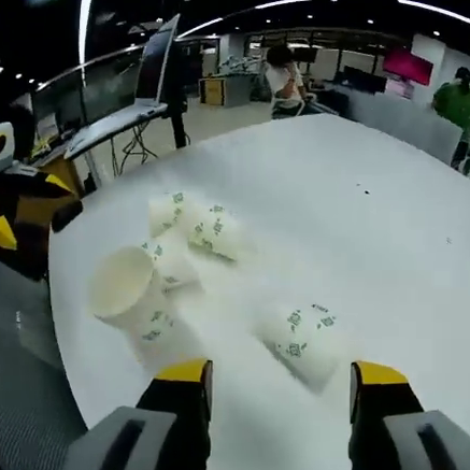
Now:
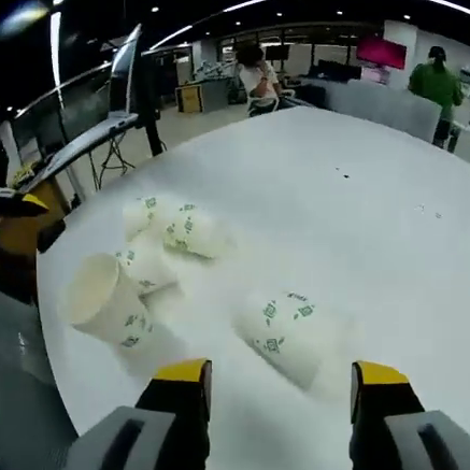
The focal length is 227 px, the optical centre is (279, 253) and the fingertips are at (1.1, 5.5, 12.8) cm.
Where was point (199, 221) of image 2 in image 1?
[228, 223]
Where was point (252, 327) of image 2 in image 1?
[274, 332]
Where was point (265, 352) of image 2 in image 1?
[286, 356]
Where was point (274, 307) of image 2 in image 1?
[299, 315]
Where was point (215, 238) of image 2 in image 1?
[242, 242]
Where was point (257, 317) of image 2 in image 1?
[281, 323]
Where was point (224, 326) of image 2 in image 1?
[244, 328]
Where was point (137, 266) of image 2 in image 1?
[163, 262]
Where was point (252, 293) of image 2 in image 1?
[274, 298]
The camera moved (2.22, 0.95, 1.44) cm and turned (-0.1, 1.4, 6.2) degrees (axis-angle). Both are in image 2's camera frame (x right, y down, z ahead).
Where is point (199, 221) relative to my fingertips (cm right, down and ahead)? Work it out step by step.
In image 1: (228, 223)
Lens distortion: too large to triangulate
Depth ≈ 25.6 cm
Right of the camera ≈ -9.6 cm
Down from the camera ≈ -3.8 cm
Offset = (right, down, depth) - fingertips = (-9.6, -3.8, 25.6) - (1.1, 5.5, 12.8) = (-10.7, -9.3, 12.8) cm
If I closed now, would that point be between the fingertips? no
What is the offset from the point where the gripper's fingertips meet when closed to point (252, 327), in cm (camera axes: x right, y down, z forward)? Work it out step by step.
In image 1: (274, 332)
Lens distortion: too large to triangulate
Depth ≈ 17.8 cm
Right of the camera ≈ -2.3 cm
Down from the camera ≈ 6.1 cm
Offset = (right, down, depth) - fingertips = (-2.3, 6.1, 17.8) - (1.1, 5.5, 12.8) = (-3.4, 0.6, 5.0) cm
If I closed now, would that point be between the fingertips? no
